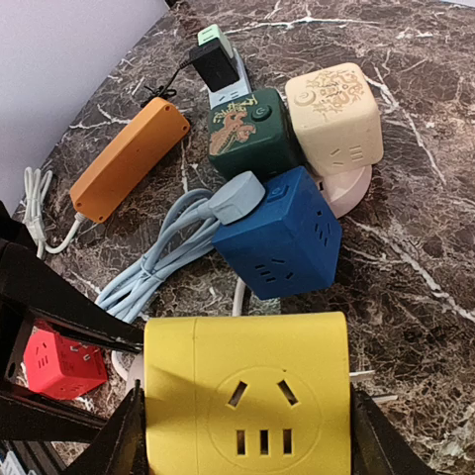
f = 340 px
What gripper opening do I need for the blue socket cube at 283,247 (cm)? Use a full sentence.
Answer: The estimated width of the blue socket cube at 283,247 is 7.6 centimeters.
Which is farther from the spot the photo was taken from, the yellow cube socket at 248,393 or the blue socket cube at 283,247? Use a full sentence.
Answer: Of the two, the yellow cube socket at 248,393 and the blue socket cube at 283,247, the farther is the blue socket cube.
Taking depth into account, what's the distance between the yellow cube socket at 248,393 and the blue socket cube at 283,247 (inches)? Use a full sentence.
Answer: A string stretched from the yellow cube socket at 248,393 to the blue socket cube at 283,247 would measure 4.6 inches.
